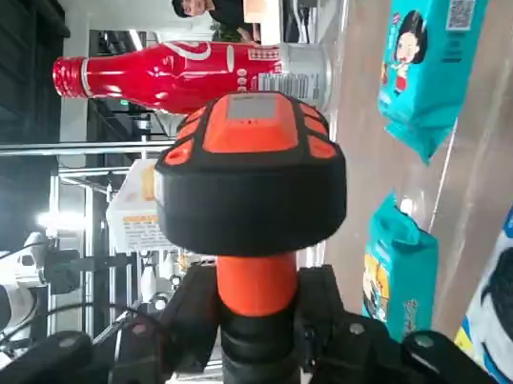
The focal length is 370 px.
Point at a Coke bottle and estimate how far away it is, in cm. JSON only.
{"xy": [173, 77], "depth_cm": 24.6}
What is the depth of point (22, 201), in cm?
431.6
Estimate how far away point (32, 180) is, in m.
4.53
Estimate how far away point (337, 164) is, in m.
0.10
